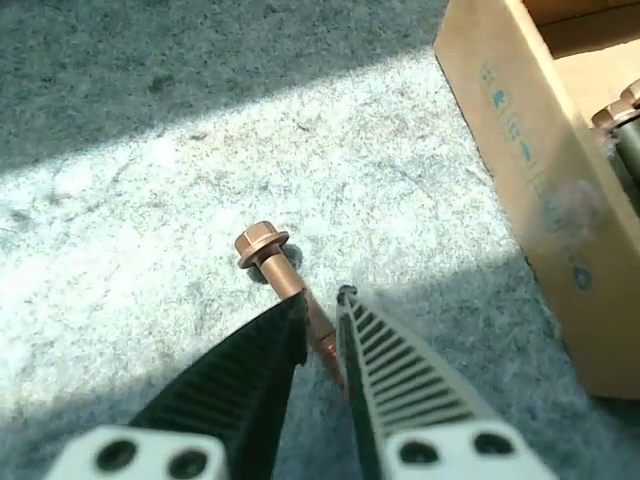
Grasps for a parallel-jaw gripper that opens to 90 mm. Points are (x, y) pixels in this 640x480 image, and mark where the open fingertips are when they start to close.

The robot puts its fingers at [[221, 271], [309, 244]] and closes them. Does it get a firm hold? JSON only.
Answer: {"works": true}

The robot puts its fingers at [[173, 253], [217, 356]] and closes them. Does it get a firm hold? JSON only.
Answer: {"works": false, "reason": "misses"}

